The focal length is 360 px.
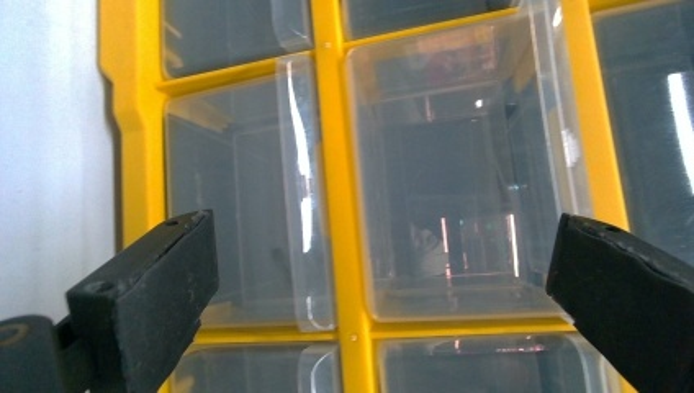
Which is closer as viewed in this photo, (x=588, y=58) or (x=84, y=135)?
(x=588, y=58)

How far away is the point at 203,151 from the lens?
170mm

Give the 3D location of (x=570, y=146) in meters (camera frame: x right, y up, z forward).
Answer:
(0.078, 0.017, 0.124)

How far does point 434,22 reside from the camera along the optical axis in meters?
0.15

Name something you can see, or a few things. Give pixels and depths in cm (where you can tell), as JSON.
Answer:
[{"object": "clear drawer", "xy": [457, 179]}, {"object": "yellow divider", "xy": [331, 164], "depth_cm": 14.8}]

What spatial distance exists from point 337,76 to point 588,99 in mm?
95

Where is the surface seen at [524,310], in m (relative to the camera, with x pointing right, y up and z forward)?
(0.065, -0.041, 0.128)

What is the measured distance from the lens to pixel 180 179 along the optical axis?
171 millimetres

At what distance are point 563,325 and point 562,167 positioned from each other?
55 mm

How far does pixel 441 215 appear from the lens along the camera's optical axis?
0.455ft

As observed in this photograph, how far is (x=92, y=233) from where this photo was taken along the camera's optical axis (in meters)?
0.16

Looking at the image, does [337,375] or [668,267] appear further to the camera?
[337,375]

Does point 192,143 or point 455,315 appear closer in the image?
point 455,315

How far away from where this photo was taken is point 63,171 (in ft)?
0.49

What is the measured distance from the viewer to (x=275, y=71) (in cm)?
16.2

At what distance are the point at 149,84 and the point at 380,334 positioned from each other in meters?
0.16

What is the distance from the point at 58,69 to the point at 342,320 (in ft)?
0.53

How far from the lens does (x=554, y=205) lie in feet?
0.41
